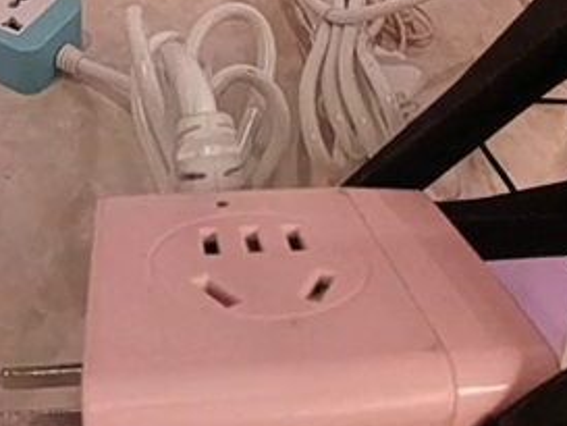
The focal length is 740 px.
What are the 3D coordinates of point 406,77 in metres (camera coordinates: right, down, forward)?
(0.063, -0.071, 0.375)

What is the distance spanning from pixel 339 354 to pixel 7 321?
237mm

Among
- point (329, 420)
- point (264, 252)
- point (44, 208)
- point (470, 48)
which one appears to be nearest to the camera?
point (329, 420)

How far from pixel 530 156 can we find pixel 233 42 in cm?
18.0

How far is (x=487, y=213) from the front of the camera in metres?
0.15

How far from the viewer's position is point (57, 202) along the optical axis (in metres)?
0.32

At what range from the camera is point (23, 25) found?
333 millimetres

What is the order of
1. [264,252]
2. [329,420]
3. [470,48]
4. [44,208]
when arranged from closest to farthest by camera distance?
[329,420]
[264,252]
[44,208]
[470,48]

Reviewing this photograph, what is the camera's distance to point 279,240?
0.358 feet

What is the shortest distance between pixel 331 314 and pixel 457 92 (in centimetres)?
6.1

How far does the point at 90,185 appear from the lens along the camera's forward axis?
33.0 centimetres

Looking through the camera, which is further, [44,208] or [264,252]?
[44,208]

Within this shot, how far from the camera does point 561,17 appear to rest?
127 millimetres

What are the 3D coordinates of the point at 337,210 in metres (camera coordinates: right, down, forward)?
(0.009, 0.000, 0.119)

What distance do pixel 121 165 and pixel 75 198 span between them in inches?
1.11

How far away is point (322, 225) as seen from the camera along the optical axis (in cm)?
11.4

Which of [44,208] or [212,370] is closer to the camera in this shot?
[212,370]

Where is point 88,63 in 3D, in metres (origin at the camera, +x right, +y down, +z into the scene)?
(-0.095, -0.075, 0.349)

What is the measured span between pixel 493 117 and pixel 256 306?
0.07m

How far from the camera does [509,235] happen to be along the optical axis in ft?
0.49

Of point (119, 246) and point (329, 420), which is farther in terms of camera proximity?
point (119, 246)

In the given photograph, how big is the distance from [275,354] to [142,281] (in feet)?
0.08

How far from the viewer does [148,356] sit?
8.1cm
